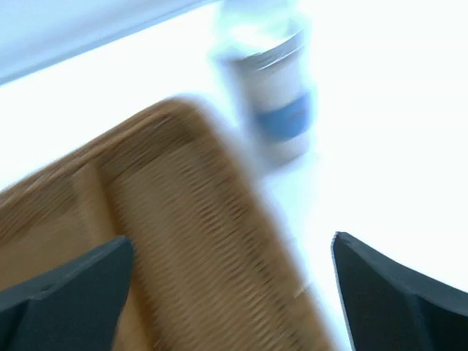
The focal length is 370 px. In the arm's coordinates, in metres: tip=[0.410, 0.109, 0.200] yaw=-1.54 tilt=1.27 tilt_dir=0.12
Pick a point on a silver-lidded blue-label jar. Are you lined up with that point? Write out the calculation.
Silver-lidded blue-label jar: at (271, 90)
Spot straight below the gripper: (286, 286)
Gap right in the image ≈ 0.008 m, after correcting for the viewing angle (in raw pixels, the point is left of the landing spot)
Gap up in the image ≈ 0.122 m
Image right, in the arm's axes = (cos(yaw), sin(yaw)) = (cos(-1.54), sin(-1.54)) = (0.031, -1.000)
Image up, in the arm's axes = (-sin(yaw), cos(yaw)) = (1.000, 0.031)
Move = gap right × image right + gap up × image up = 0.008 × (0.031, -1.000) + 0.122 × (1.000, 0.031) = (0.122, -0.004) m
New position = tip + move = (0.410, 0.109) + (0.122, -0.004) = (0.532, 0.105) m
Length of the move = √(0.122² + (-0.004)²) = 0.122 m
Lined up (within 0.02 m)? 0.122 ≥ 0.02, so no
